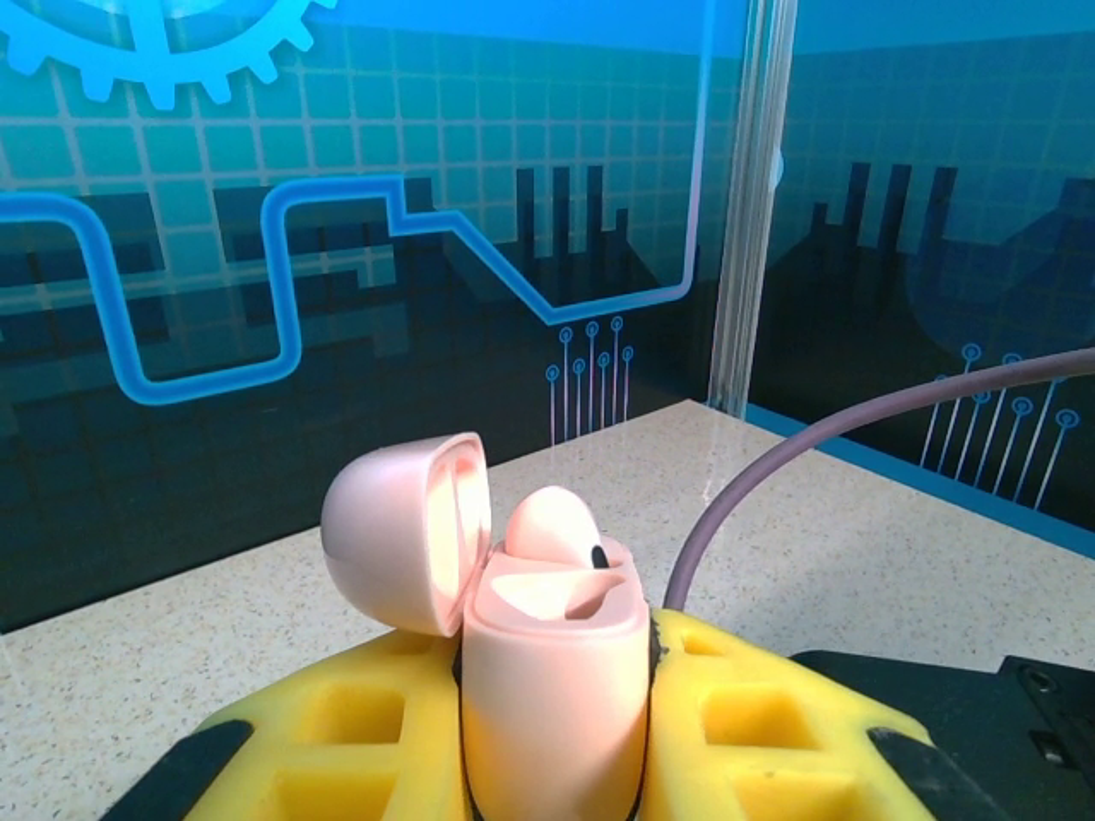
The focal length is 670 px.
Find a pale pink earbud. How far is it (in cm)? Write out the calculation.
Position in the image: (553, 529)
Endpoints: (512, 517), (600, 532)
Apparent span = √((600 − 512)² + (532 − 517)²) = 89 px
Actual span ≈ 1.2 cm
Depth = focal length × actual span ÷ apparent span = 670 × 1.2 ÷ 89 = 9.0 cm
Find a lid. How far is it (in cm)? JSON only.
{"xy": [404, 522], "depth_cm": 6.9}
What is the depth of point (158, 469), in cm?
50.3
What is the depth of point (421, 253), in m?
0.58
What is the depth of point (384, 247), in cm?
56.2
